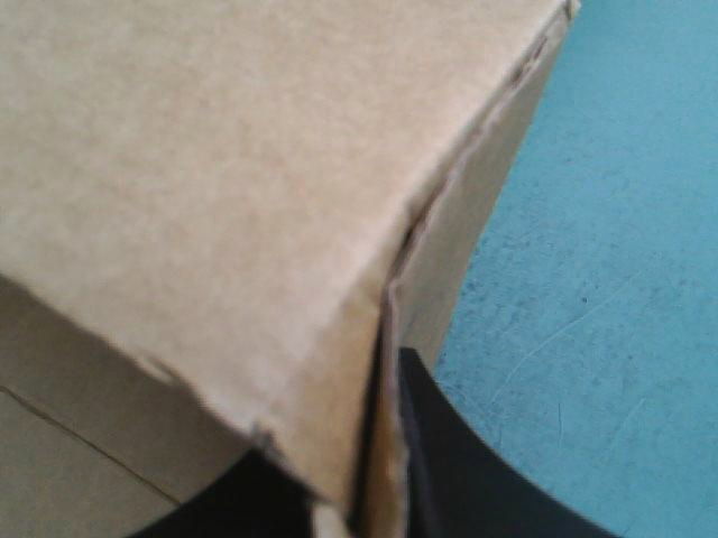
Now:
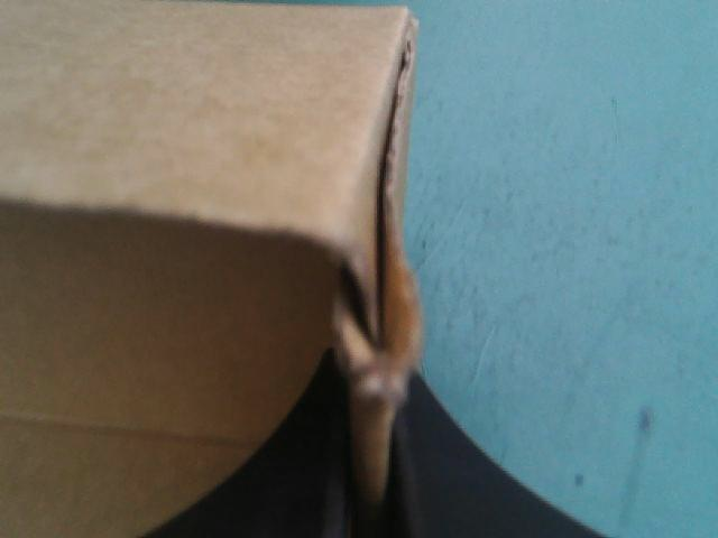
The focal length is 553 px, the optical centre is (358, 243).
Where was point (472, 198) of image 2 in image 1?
[664, 281]
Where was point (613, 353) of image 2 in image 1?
out of view
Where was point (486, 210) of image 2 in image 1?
[676, 295]
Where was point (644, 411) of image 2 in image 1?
out of view
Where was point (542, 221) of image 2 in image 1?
out of view
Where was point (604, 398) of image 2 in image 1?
out of view
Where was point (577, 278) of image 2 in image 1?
out of view
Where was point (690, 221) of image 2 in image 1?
out of view
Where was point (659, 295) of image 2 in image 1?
out of view
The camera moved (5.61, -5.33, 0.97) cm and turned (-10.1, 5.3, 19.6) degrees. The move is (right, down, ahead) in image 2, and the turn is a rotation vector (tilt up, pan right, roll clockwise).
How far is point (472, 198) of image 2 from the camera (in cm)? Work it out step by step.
Match in image 1: (664, 281)
Lens distortion: small
Corrected for the turn = (664, 281) rotated by (10.1, -5.3, -19.6) degrees = (585, 92)
Shift in x = 585 − 472 = 113 px
Pixels from centre = 585 − 358 = 227 px
Depth = (focal length × move right − pixels from centre × move ahead) / shift = (553 × 5.61 − 227 × 0.97) / 113 = (3102.33 − 220.19) / 113 = 2882.14 / 113 = 25.5 cm
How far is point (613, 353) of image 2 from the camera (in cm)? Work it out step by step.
Match in image 1: out of view, so can't triangulate
Estimated depth ≈ 24.3 cm
